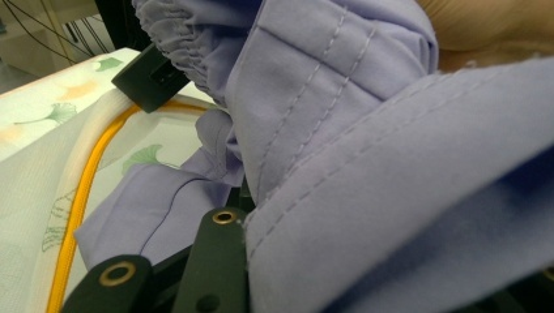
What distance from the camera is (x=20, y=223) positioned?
23.4 centimetres

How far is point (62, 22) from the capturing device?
1171 millimetres

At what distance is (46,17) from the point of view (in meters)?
1.12

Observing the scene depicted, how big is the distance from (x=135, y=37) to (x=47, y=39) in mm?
371

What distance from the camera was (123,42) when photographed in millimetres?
1165

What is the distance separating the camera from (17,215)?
0.782 feet

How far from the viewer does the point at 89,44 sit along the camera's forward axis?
1.40m

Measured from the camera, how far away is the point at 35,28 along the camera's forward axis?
1.11 meters

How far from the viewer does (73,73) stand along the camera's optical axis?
0.39 m

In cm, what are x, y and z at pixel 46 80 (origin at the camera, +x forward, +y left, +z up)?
(38.4, 31.4, 10.4)

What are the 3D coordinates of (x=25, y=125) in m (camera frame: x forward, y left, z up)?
(0.322, 0.287, 0.034)

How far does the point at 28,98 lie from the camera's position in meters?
0.36

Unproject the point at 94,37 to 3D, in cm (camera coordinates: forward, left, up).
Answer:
(140.1, 90.4, 59.5)
